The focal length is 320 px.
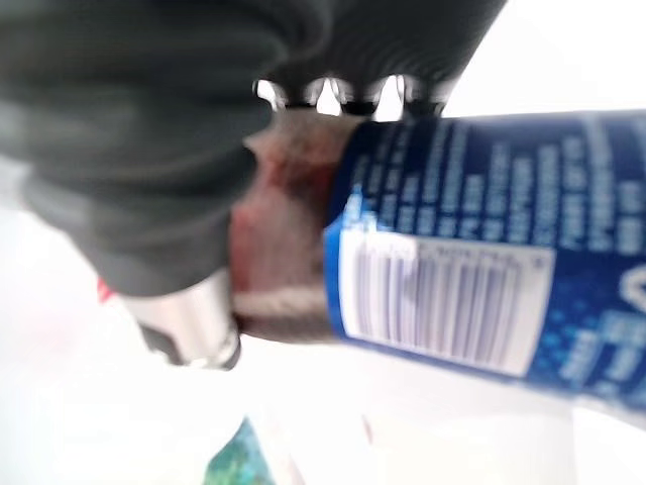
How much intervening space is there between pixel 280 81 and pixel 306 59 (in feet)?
0.066

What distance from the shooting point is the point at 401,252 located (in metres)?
0.067

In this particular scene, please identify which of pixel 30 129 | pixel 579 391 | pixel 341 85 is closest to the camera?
pixel 30 129

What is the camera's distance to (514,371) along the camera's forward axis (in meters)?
0.069

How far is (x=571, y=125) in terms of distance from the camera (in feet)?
0.209

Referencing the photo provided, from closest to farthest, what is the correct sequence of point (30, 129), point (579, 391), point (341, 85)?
1. point (30, 129)
2. point (579, 391)
3. point (341, 85)

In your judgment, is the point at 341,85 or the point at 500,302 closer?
the point at 500,302

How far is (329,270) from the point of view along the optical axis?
3.03 inches

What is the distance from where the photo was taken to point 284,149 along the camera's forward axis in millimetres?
89

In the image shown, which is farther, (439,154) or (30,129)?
(439,154)

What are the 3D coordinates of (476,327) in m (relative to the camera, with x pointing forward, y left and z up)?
(0.065, -0.034, -0.014)

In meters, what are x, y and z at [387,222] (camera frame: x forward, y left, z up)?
(0.068, -0.017, 0.008)

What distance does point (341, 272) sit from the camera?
75 millimetres

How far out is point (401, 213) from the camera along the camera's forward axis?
68 millimetres

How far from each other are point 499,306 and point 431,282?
0.042 ft

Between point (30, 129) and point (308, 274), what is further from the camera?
point (308, 274)

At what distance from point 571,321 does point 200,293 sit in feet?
0.241

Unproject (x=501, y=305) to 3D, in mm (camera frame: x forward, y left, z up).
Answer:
(61, -37, -9)

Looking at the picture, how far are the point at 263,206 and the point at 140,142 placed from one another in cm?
4.5

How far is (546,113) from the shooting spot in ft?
0.227

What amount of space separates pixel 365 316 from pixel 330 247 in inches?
0.76

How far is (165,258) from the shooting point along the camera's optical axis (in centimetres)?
6.2

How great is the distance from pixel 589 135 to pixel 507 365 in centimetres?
4.8
